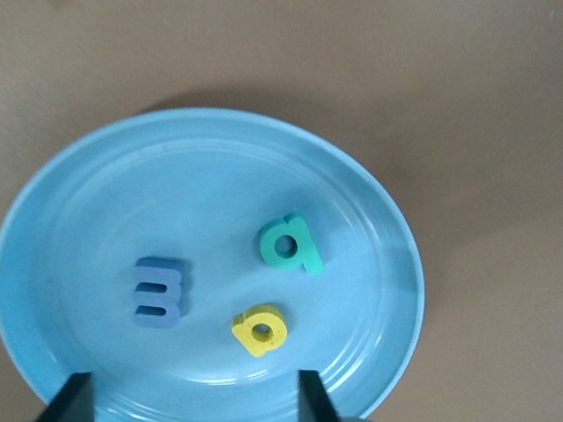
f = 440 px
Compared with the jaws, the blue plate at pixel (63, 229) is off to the left.
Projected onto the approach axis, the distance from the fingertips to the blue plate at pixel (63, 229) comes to 40mm.
